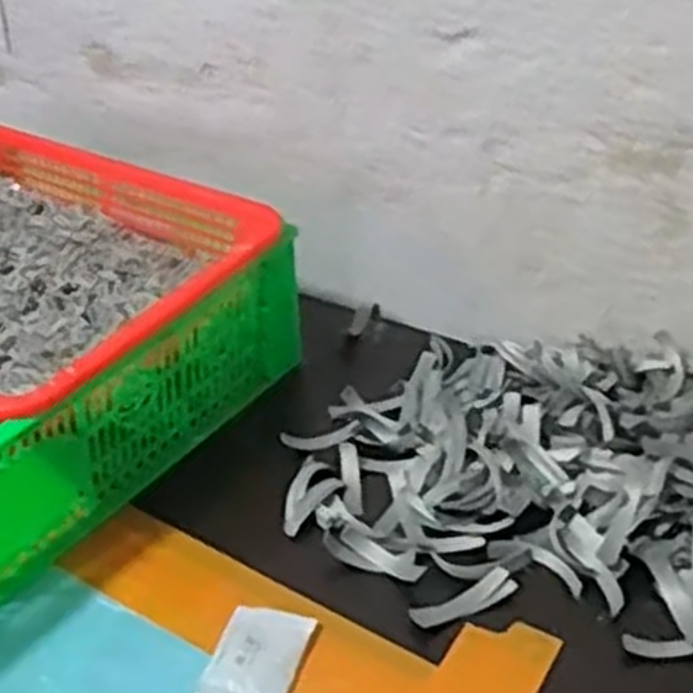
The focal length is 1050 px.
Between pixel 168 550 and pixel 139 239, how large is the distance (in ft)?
0.728

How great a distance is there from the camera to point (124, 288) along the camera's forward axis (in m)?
0.646

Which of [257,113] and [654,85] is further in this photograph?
[257,113]

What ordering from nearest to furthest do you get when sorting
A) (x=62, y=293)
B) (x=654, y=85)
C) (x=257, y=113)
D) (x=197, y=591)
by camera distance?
(x=197, y=591)
(x=654, y=85)
(x=62, y=293)
(x=257, y=113)

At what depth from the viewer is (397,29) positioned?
0.647 m

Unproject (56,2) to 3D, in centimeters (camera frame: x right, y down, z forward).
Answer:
(-21.6, -25.6, 76.0)

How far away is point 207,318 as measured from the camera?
0.605 m

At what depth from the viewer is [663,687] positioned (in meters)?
0.498

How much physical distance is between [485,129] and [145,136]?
27.0cm

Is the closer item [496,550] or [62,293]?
[496,550]

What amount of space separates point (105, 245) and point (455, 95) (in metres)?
0.238

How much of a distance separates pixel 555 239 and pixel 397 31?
6.26 inches

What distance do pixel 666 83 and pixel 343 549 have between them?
11.56 inches

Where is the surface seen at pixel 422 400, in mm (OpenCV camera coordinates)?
(43, 32, 635)

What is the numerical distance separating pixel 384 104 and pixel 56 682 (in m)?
0.402

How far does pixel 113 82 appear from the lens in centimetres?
78.2

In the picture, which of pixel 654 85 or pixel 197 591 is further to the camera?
pixel 654 85

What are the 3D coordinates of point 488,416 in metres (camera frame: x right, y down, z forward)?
(0.081, 0.041, 0.630)

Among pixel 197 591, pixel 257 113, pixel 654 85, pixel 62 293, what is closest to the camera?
pixel 197 591

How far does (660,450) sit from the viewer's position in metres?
0.569

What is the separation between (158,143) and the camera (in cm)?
77.8

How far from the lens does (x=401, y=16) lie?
0.641 meters

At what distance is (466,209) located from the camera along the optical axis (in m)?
0.678
